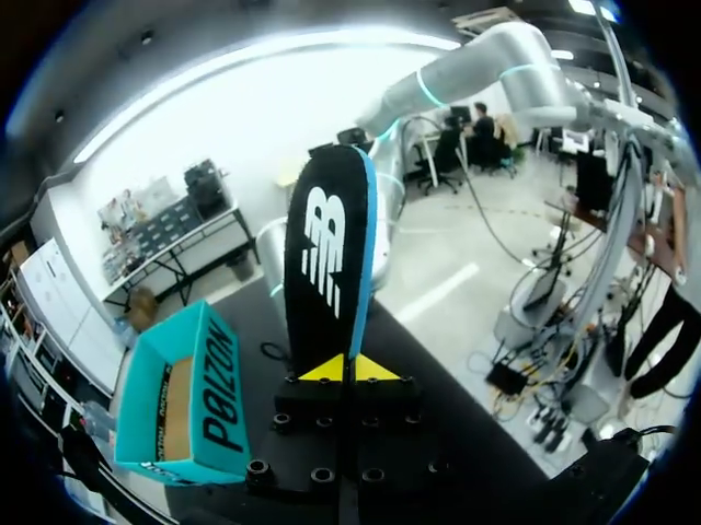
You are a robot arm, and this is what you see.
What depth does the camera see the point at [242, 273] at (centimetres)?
Around 239.8 cm.
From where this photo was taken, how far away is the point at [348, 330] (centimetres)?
Around 12.2 cm.
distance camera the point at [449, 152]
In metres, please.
Around 2.483 m.
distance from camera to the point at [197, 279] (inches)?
Around 109.2 in.
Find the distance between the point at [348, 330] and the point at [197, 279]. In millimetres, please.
Around 3452 mm.
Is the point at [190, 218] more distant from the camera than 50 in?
Yes.
